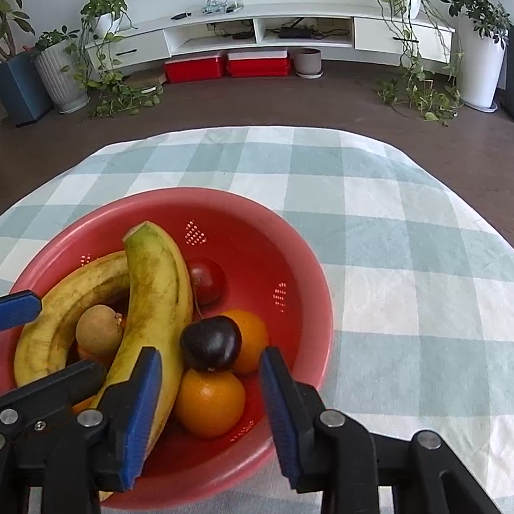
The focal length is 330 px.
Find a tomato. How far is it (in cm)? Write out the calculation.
Position in the image: (208, 281)
Endpoints: (204, 259), (214, 306)
Span in pixels = sqrt((214 - 204)**2 + (306 - 259)**2) = 48 px
Real span ~ 3.2 cm
Depth = focal length * real span / span in pixels = 330 * 3.2 / 48 = 22.0 cm
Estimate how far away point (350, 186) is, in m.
0.272
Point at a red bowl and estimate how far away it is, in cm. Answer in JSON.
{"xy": [295, 242], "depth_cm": 17.2}
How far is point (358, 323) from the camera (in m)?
0.193
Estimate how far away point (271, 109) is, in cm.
137.3
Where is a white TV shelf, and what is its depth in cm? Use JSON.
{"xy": [262, 31], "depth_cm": 141.0}
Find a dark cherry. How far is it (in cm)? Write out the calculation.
Position in the image: (211, 343)
Endpoints: (180, 345), (241, 342)
Span in pixels = sqrt((241 - 180)**2 + (345 - 342)**2) = 61 px
Real span ~ 2.8 cm
Depth = focal length * real span / span in pixels = 330 * 2.8 / 61 = 15.1 cm
